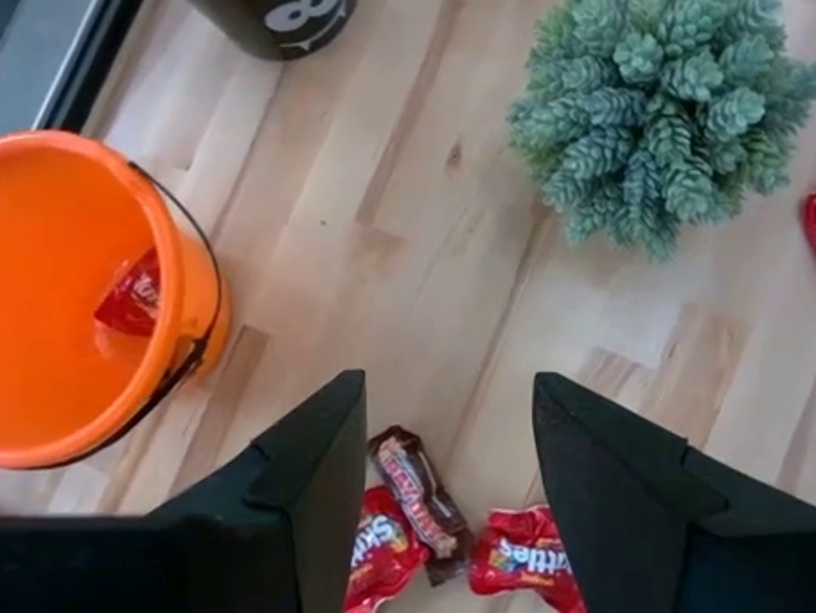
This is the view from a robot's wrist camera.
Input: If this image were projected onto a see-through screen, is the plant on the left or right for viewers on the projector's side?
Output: right
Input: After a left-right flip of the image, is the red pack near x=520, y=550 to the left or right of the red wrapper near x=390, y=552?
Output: left
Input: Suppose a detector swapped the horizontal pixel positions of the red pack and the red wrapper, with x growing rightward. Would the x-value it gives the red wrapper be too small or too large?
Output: too large
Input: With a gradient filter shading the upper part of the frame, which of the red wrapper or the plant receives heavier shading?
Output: the plant
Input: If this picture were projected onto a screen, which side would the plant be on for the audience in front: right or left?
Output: right
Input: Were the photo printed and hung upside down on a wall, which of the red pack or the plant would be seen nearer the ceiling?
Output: the red pack
